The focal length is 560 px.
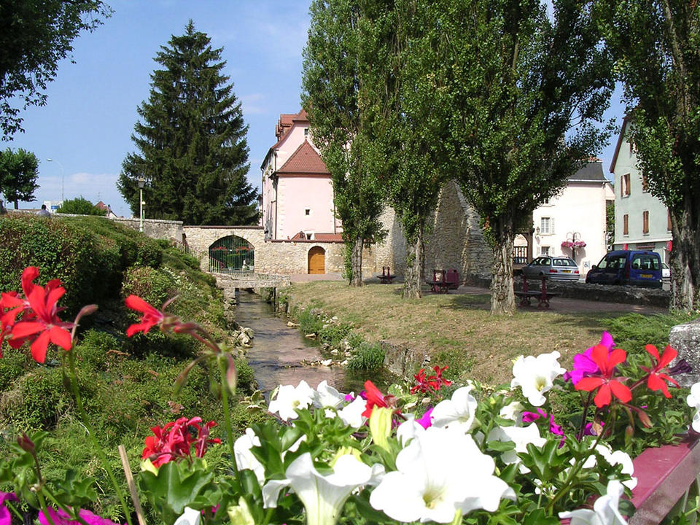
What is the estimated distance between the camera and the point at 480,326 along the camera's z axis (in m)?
12.3

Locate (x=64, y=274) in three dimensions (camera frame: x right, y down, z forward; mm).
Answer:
(-3384, 143, 6672)

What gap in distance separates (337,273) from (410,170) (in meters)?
20.8

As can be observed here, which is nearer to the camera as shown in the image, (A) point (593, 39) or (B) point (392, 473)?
(B) point (392, 473)

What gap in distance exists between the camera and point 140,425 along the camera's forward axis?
5.46 meters

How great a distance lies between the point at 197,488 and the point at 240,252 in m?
40.2

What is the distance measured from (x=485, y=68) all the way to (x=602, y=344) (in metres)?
12.5

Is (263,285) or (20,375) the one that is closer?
(20,375)

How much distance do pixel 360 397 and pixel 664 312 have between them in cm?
1272

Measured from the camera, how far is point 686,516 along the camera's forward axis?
1565mm

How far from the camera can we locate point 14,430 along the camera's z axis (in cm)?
445

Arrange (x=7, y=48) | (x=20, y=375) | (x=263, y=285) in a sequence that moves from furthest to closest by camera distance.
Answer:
(x=263, y=285) → (x=7, y=48) → (x=20, y=375)

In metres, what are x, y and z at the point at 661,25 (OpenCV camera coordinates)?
(5.37, -4.09, 9.70)

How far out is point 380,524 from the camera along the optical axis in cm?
82

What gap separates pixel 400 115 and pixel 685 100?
39.4ft

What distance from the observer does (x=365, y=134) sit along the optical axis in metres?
21.7

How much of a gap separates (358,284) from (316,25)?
10895mm

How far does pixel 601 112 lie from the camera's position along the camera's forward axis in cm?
1312

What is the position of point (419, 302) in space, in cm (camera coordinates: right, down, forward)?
(218, 127, 1764)

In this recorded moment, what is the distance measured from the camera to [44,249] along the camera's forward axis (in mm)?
6520

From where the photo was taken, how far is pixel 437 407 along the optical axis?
1.24 metres

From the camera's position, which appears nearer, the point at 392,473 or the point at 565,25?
the point at 392,473

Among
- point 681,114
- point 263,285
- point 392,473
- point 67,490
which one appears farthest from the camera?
point 263,285
